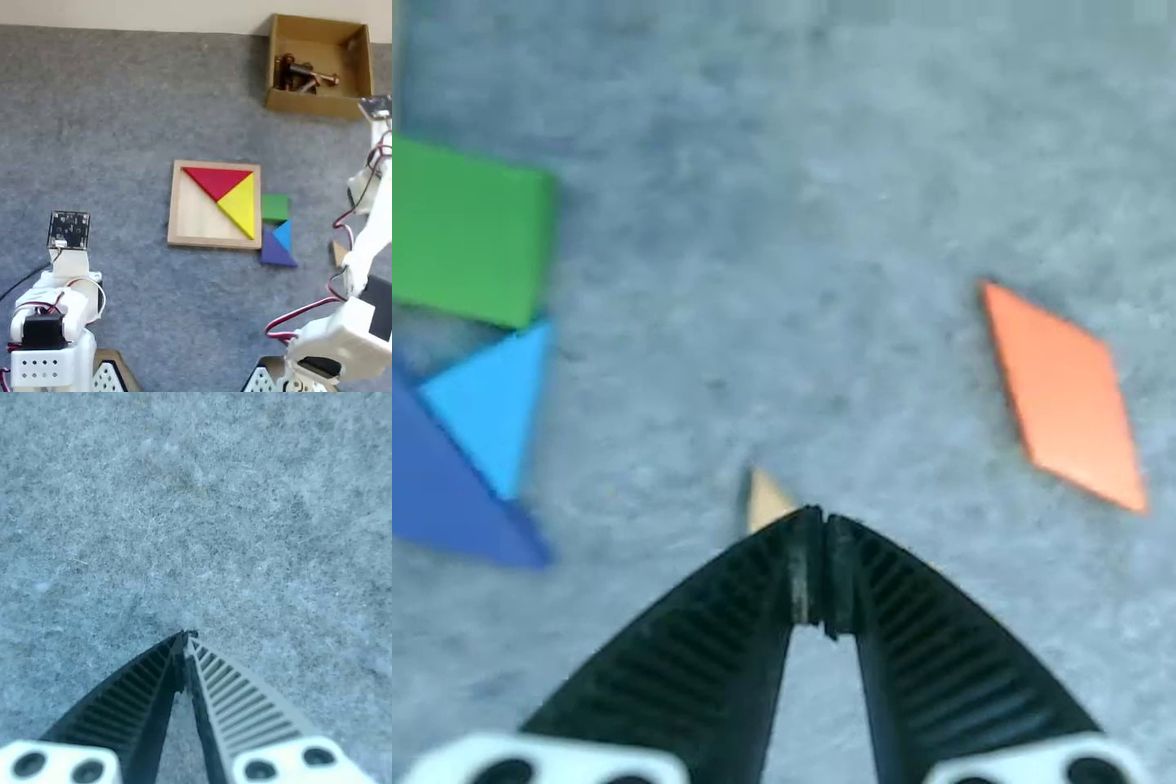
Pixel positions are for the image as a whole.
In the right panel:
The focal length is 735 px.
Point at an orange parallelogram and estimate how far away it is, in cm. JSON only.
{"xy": [1064, 394], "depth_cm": 18.0}
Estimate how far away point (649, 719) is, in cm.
8.0
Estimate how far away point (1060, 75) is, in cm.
16.8
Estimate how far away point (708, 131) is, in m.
0.17
